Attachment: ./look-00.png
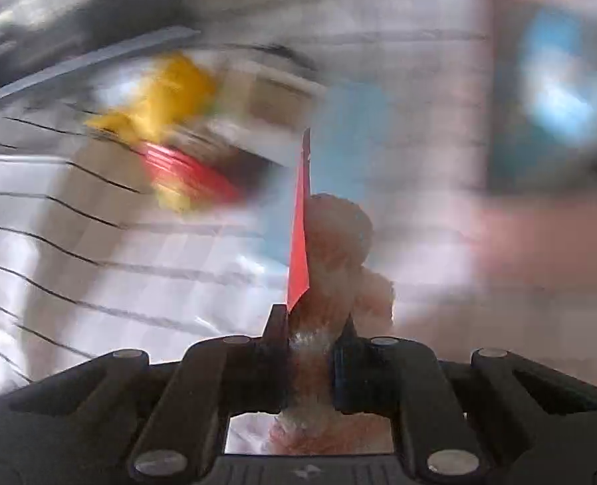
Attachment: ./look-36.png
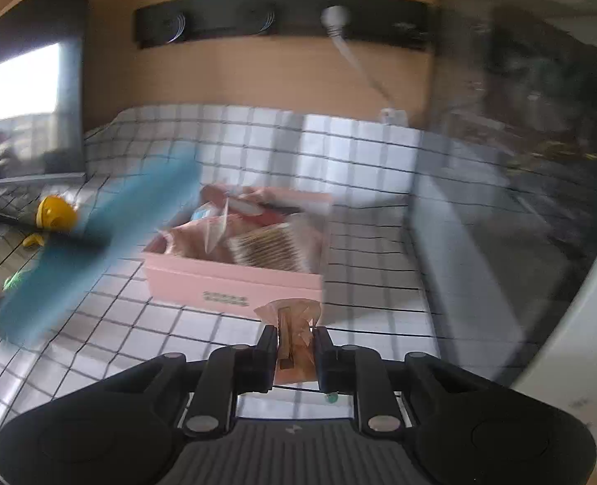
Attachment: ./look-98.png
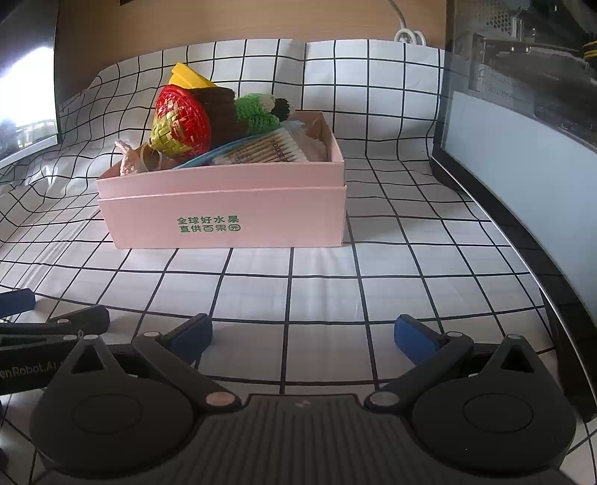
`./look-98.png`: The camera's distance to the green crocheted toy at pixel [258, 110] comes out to twenty-one centimetres.
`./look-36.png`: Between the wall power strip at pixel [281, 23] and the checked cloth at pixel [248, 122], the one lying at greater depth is the checked cloth.
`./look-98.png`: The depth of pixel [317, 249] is twenty-two centimetres.
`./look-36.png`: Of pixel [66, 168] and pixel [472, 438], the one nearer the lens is pixel [472, 438].
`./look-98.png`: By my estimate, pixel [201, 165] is nineteen centimetres from the camera.
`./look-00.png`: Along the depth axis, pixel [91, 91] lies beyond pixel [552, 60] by thirty-one centimetres.
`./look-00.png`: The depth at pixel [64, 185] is forty-three centimetres.
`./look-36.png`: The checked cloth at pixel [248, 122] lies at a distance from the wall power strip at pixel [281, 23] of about eighteen centimetres.
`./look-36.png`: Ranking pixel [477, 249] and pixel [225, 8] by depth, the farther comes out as pixel [225, 8].
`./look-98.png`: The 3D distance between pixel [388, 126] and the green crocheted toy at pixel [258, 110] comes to twenty-one centimetres.
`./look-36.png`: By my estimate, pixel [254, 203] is forty-one centimetres from the camera.
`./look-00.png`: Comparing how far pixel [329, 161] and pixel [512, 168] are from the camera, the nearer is pixel [512, 168].
